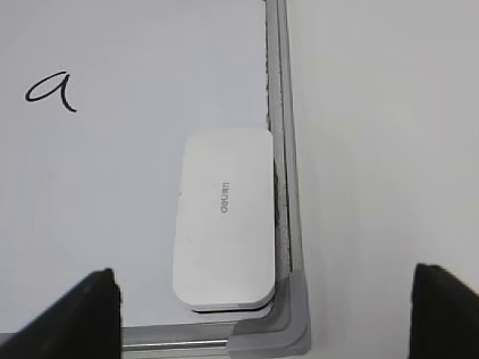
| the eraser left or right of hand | Left. |
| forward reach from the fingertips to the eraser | 21.2 centimetres. |
